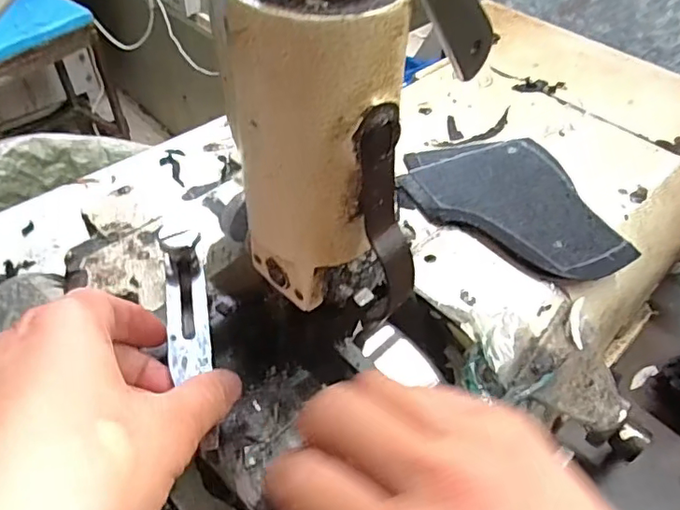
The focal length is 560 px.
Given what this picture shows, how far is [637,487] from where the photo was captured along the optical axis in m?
0.368

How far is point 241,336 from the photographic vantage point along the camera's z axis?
0.267 m

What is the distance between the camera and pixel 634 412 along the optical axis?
399 mm

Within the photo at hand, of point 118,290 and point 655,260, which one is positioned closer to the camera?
point 118,290

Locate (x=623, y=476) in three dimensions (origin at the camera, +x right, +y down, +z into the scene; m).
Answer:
(0.189, 0.148, 0.372)

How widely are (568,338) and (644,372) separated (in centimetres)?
18.2

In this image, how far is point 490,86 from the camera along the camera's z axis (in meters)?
0.424

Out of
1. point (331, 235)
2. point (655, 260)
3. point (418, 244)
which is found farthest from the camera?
point (655, 260)

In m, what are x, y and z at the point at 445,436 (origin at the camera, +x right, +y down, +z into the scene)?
(0.030, 0.051, 0.158)

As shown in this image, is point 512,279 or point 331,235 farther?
point 512,279

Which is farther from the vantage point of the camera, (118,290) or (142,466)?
(118,290)

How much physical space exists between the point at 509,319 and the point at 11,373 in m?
0.213

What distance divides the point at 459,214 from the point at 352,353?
0.121 metres

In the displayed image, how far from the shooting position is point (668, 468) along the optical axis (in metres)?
0.373

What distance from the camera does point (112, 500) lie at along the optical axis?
0.144m

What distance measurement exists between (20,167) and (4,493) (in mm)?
650

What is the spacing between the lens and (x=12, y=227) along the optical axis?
0.489 metres

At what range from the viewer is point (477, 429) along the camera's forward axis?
0.163 m

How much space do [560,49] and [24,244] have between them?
48.4cm

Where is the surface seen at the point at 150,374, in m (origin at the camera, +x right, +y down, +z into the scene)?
(-0.081, 0.051, 0.237)

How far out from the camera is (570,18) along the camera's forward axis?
59.1 cm

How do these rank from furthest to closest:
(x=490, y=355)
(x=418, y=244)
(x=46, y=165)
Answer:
(x=46, y=165) > (x=418, y=244) > (x=490, y=355)

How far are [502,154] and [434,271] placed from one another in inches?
4.07
